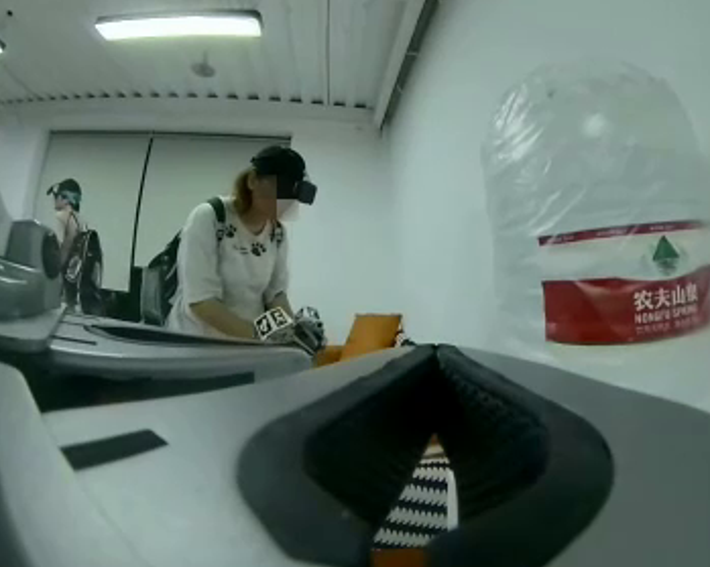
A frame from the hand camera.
Depth of the spot at pixel (438,273) from the viewer? In cm, please. Return JSON. -> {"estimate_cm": 149}
what depth is the spot at pixel (460,248) at
In cm, please. Return JSON. -> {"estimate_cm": 120}
Check which of the spot at pixel (334,145) and the spot at pixel (637,116) is farther from the camera. Return JSON. -> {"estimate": "spot at pixel (334,145)"}
Would you say the spot at pixel (357,291) is behind the spot at pixel (243,15), depth-wise, from the camera's view? Return JSON. -> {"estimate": true}
Tell me the distance between the camera and the spot at pixel (660,102). In cm, please. Return JSON. -> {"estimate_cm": 16}
The spot at pixel (660,102) and the spot at pixel (438,273): distance? In cm, please. Return JSON. -> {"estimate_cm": 134}
What's the straight distance from the spot at pixel (637,116) over to the spot at pixel (243,15)? In cm, please. Return JSON. -> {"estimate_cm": 207}
distance from the spot at pixel (357,291) to the spot at pixel (334,145)? In cm, please. Return JSON. -> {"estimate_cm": 152}
